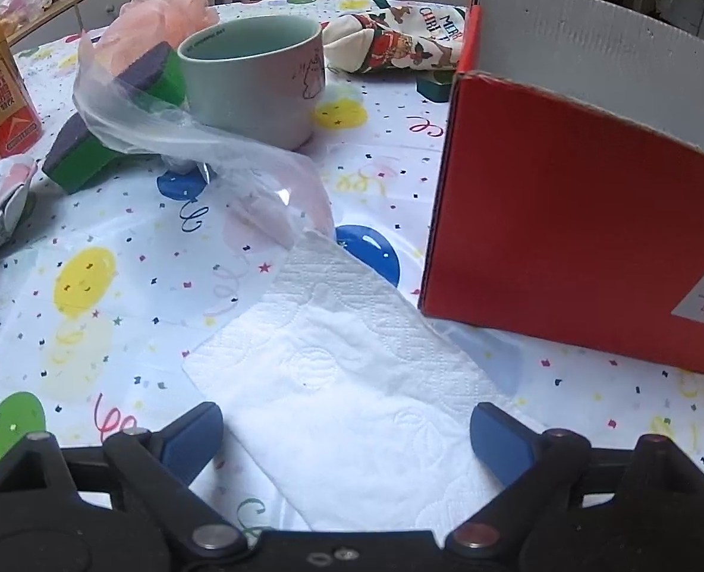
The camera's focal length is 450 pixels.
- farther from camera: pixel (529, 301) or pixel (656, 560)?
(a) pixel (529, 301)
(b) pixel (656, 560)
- (a)
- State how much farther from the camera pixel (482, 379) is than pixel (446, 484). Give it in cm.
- 2.1cm
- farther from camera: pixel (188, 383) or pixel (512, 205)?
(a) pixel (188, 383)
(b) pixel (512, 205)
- (a)
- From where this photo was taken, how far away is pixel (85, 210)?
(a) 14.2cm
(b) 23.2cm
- (b)
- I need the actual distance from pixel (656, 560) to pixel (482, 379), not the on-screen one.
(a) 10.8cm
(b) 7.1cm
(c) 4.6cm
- (a)
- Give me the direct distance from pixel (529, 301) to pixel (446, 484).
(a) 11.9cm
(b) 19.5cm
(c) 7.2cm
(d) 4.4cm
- (c)
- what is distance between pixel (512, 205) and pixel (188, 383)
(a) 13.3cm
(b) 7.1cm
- (a)
